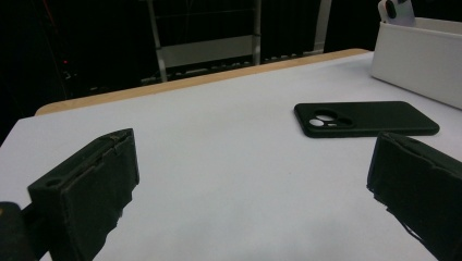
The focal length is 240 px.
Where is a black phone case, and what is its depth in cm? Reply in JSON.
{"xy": [332, 120], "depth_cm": 31.0}
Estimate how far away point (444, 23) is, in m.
0.40
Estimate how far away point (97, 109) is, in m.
0.37
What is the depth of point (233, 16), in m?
1.90
